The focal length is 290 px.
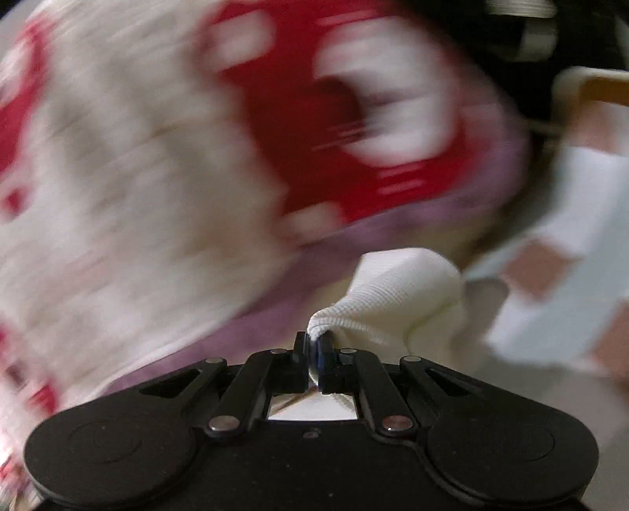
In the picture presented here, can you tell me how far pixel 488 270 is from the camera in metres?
0.247

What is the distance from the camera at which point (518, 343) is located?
0.187m

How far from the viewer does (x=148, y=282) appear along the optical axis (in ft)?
0.765

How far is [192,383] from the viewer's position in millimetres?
76

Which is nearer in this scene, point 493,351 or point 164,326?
point 493,351

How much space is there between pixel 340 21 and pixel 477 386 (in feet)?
0.759

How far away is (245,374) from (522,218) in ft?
0.986

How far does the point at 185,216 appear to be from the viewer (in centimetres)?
21.5

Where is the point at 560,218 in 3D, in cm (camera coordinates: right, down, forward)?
(24.0, -5.3, 20.2)

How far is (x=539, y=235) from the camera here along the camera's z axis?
216mm

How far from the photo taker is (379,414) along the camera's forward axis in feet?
0.201

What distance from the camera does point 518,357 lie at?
0.180m

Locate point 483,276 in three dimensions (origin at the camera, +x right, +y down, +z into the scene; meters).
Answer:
(0.167, 0.003, 0.249)

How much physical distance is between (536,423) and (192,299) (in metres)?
0.248

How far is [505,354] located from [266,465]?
0.220 meters

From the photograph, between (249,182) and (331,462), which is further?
(249,182)

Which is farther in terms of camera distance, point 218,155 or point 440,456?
point 218,155

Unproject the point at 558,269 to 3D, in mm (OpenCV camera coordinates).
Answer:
(213, -3, 186)

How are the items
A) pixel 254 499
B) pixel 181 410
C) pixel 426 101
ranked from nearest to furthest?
pixel 254 499 < pixel 181 410 < pixel 426 101

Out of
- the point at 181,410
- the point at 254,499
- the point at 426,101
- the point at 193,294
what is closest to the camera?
the point at 254,499

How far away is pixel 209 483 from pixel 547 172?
378 millimetres

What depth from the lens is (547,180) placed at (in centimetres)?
23.4

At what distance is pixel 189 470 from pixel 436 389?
0.211 ft
